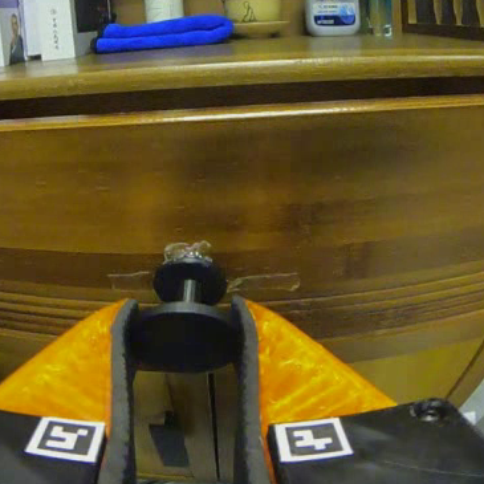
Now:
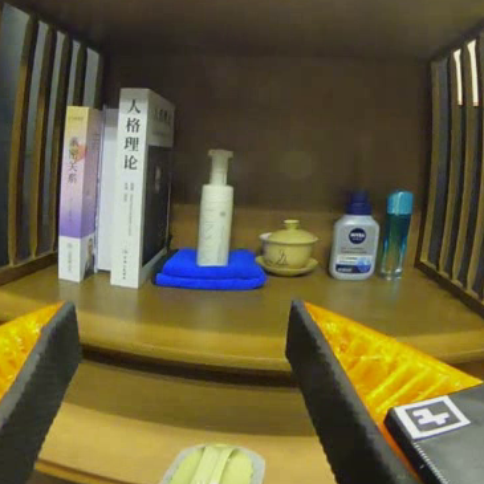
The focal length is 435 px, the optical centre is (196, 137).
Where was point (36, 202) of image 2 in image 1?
out of view
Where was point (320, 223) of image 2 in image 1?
out of view
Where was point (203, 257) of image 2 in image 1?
[153, 16]
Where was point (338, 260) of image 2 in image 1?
[316, 11]
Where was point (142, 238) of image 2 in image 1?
out of view
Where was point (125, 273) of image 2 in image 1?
[57, 41]
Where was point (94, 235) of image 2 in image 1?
[18, 9]
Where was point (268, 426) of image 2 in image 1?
hidden
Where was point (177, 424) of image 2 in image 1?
hidden
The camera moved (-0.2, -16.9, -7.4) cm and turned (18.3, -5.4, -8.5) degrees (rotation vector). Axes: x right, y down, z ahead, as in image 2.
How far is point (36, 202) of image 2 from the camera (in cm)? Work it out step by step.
In image 1: out of view, so can't triangulate
Estimated depth ~ 50.5 cm
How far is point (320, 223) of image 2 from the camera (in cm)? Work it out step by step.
In image 1: out of view, so can't triangulate
Estimated depth ~ 63.2 cm
